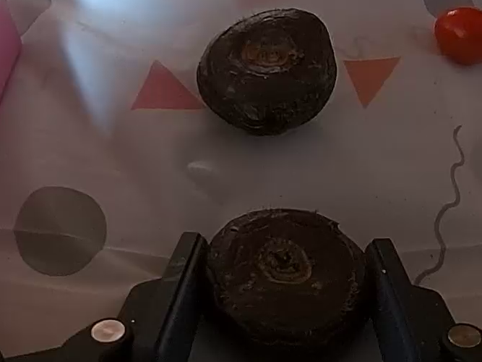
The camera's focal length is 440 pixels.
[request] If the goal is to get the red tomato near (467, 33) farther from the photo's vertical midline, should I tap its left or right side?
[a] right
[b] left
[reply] [b] left
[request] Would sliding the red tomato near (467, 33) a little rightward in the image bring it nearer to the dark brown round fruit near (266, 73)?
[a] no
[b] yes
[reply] [a] no
